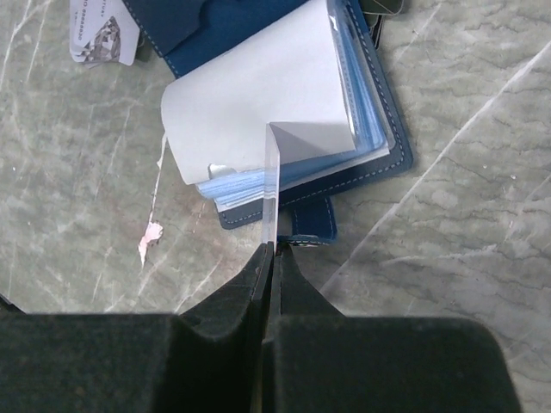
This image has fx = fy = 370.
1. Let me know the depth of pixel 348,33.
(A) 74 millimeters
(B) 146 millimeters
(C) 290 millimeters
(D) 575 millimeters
B
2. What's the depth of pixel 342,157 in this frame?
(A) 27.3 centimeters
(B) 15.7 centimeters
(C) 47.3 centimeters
B
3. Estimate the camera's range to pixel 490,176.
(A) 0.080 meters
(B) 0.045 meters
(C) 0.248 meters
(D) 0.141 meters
D
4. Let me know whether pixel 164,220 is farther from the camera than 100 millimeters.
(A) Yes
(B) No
A
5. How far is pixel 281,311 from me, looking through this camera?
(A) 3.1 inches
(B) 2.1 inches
A
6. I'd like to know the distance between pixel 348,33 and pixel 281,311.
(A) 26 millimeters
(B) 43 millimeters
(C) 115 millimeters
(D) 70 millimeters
C
